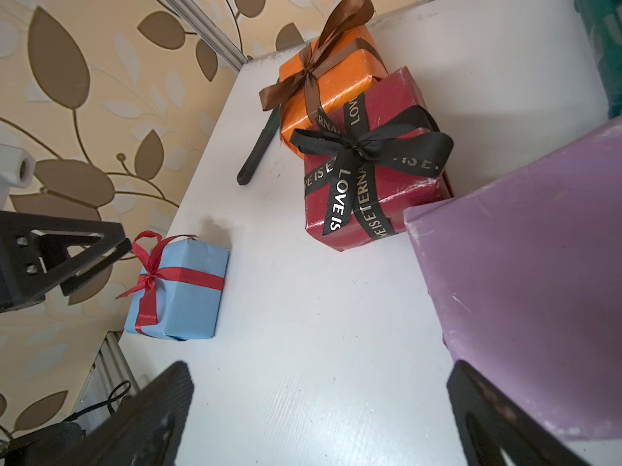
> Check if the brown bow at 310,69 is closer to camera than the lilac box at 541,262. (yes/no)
no
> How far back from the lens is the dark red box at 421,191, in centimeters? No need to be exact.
Its depth is about 21 cm.
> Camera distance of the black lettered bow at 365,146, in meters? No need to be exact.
About 0.25 m.
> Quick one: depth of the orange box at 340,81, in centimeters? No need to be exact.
Somewhere near 30 cm.
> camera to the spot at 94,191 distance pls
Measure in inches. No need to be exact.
Looks like 24 in.
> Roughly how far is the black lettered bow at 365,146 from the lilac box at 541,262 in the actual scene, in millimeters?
Looks like 157 mm.
